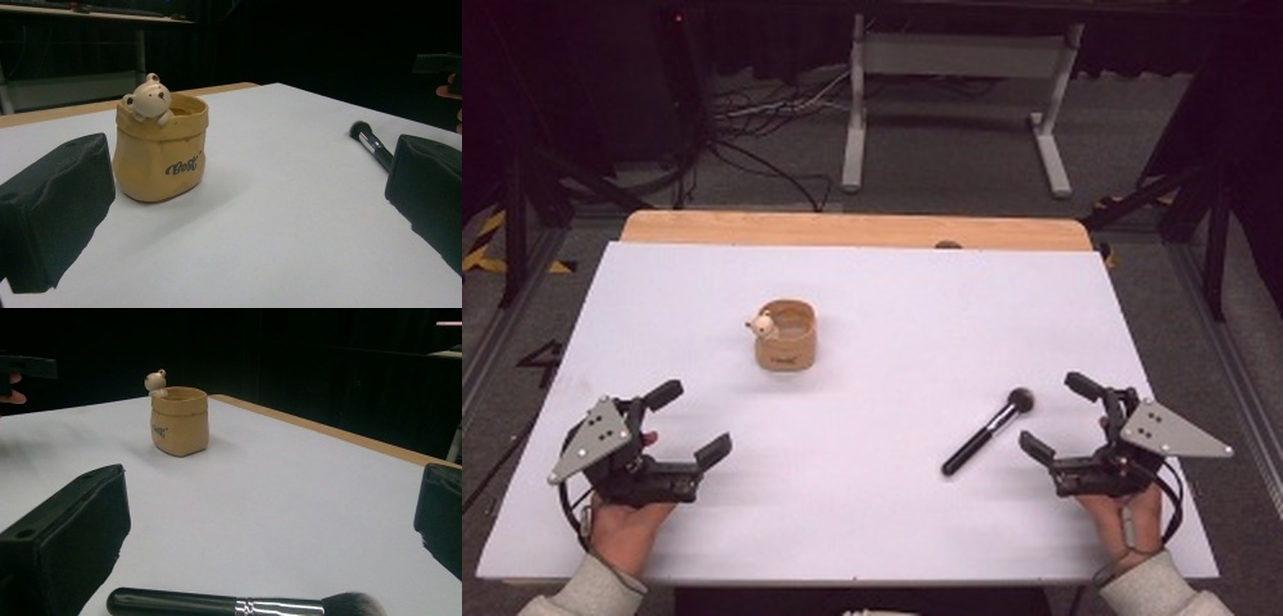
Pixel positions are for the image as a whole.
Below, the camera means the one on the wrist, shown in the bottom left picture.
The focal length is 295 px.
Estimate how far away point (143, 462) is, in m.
0.374
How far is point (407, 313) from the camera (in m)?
1.460
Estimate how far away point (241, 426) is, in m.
0.515
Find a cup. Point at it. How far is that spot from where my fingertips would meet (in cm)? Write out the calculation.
Where the fingertips would meet: pixel (267, 470), depth ≈ 11.2 cm
Cup: pixel (180, 419), depth ≈ 37.1 cm
Ahead = object depth - fingertip depth = 37.1 - 11.2 = 25.9 cm
Right of the fingertips ≈ -8.9 cm
Down from the fingertips ≈ -5.0 cm
Total distance = sqrt(ahead^2 + right^2 + down^2) = sqrt(25.9^2 + (-8.9)^2 + (-5.0)^2) = 27.8 cm
